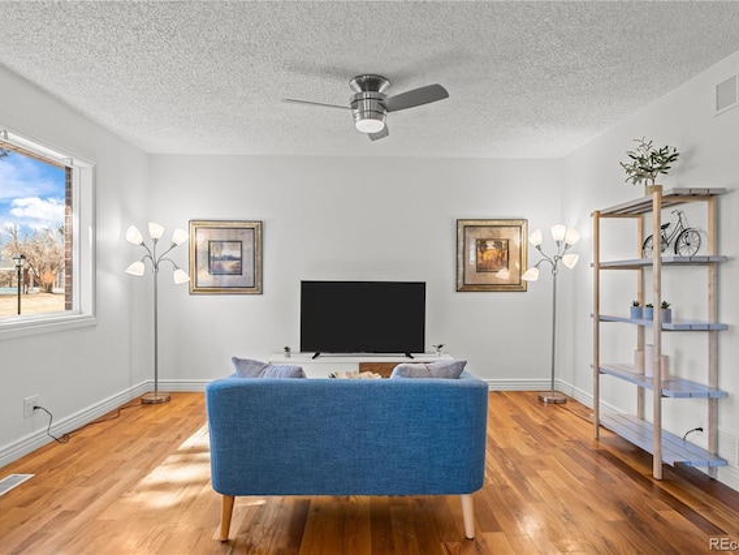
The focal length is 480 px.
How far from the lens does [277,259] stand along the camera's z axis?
5248 mm

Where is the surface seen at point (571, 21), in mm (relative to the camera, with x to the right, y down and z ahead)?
(1052, -1328, 2481)

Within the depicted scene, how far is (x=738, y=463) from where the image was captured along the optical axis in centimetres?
274

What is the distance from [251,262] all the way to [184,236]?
29.3 inches

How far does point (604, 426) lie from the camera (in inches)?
141

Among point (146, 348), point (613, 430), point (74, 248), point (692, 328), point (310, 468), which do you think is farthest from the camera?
point (146, 348)

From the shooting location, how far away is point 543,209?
17.4 ft

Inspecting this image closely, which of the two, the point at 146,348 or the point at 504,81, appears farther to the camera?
the point at 146,348

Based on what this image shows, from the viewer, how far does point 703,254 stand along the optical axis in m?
3.03

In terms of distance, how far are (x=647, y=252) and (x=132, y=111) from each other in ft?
13.7

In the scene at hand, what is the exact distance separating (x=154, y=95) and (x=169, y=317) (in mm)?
2500

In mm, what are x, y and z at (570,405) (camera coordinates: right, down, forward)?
(1962, 1249, 4659)

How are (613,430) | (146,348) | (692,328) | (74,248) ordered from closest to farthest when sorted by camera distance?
(692,328) → (613,430) → (74,248) → (146,348)

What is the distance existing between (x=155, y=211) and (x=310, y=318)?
2059mm

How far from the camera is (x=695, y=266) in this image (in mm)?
3119

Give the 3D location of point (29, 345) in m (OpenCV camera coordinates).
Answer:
(-2.38, 0.48, 3.41)

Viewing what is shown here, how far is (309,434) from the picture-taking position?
7.23 feet

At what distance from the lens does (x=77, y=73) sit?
125 inches

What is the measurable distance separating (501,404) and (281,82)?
11.4 ft

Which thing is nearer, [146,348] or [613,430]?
[613,430]

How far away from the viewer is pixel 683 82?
10.6 feet

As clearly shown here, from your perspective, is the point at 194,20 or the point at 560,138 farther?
the point at 560,138

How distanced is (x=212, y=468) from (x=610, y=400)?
11.5ft
